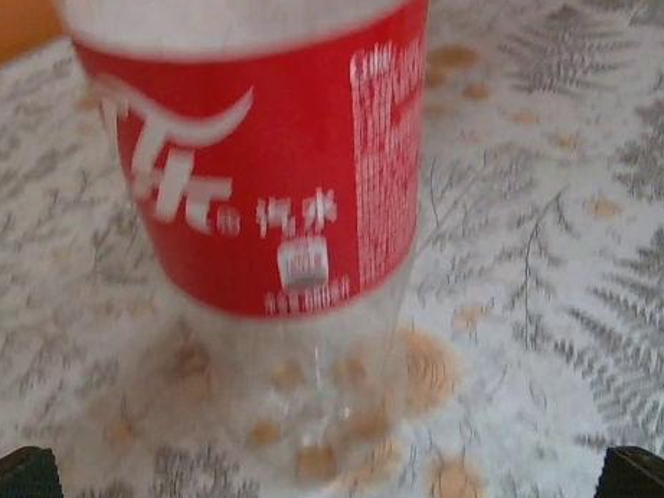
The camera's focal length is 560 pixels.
[INFO] nearer the camera, point (215, 251) or point (408, 488): Point (215, 251)
[INFO] nearer the camera, the red label at (265, 183) or point (586, 166): The red label at (265, 183)
[INFO] nearer the camera, point (134, 130) or point (406, 491): Point (134, 130)
[INFO] point (241, 444) depth: 8.6 inches
[INFO] distance from point (215, 251) to the red label at (265, 183): 0.9 inches
